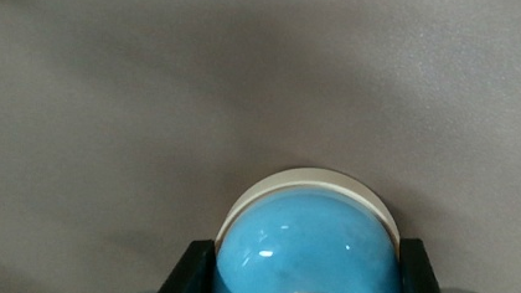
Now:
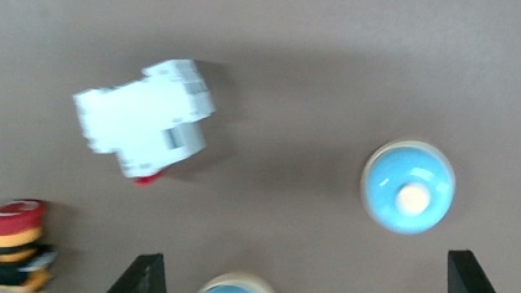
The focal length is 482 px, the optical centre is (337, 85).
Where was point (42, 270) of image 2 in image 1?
out of view
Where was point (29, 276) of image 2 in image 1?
out of view
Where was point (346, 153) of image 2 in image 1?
[204, 156]
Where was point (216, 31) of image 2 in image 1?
out of view
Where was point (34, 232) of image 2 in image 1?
out of view
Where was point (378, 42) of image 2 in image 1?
out of view
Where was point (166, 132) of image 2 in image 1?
out of view
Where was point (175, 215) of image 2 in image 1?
out of view
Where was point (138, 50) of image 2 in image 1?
out of view
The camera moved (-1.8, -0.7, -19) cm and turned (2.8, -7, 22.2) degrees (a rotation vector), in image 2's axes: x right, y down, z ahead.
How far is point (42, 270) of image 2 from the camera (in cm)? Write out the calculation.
Same point in image 1: out of view, so can't triangulate
Estimated depth ≈ 35.7 cm
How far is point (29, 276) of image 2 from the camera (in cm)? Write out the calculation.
Same point in image 1: out of view, so can't triangulate
Estimated depth ≈ 34.5 cm
